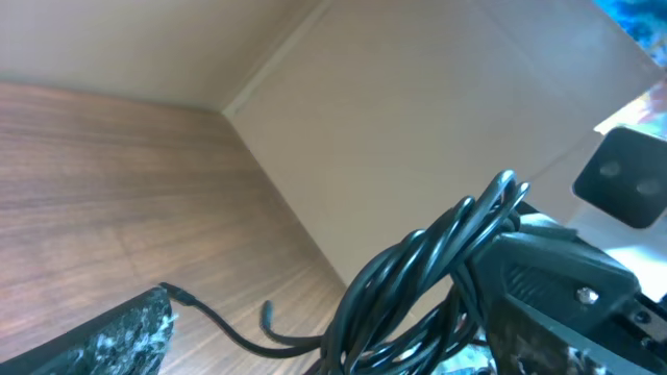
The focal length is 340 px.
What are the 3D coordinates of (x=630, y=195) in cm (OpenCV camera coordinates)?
(14.9, 0.3, 16.7)

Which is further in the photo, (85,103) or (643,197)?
(85,103)

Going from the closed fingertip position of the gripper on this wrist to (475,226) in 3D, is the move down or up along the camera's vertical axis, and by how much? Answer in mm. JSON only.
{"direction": "up", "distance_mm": 19}

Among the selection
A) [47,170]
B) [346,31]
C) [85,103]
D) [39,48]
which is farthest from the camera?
[346,31]

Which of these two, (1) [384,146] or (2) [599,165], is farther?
(1) [384,146]

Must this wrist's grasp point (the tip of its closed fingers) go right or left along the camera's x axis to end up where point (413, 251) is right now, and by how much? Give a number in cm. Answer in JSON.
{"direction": "right", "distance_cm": 3.0}

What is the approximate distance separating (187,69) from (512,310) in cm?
84.7

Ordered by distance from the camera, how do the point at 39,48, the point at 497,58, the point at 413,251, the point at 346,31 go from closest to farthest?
1. the point at 413,251
2. the point at 39,48
3. the point at 497,58
4. the point at 346,31

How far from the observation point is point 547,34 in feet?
2.276

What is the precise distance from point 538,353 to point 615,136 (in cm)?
15.9

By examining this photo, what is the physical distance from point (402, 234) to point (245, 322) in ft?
1.425

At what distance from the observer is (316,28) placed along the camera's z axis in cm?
88.3

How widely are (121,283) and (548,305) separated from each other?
0.507m

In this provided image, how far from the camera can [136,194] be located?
58.0 cm

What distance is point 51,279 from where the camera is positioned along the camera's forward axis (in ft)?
1.328

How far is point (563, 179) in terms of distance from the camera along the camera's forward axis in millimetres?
705

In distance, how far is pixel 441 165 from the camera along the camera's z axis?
2.618 feet

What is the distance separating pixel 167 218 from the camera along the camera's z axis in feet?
1.964

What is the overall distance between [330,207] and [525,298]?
30.25 inches

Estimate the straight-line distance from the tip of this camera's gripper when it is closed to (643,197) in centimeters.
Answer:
16.9

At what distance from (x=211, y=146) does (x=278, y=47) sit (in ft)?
1.070

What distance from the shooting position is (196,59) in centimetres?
76.9

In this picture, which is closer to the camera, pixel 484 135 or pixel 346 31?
pixel 484 135

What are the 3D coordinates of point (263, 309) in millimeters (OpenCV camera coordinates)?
(-131, 226, 625)

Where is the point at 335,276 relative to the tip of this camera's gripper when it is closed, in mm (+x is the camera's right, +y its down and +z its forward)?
(4, 198, 792)

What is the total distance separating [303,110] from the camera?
3.010ft

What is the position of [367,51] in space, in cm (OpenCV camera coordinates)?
(8.3, -34.2, 84.0)
